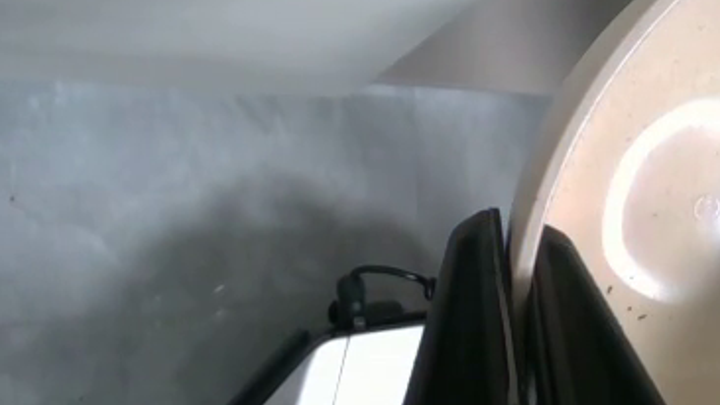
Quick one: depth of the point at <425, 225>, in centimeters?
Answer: ~83.9 centimeters
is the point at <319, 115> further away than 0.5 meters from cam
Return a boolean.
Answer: true
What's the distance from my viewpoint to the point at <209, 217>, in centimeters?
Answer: ~75.7 centimeters
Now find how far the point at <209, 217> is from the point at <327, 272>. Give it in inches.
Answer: ~5.9 inches
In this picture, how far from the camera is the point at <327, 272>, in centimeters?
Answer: ~79.7 centimeters
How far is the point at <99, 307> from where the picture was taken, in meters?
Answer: ~0.718 meters
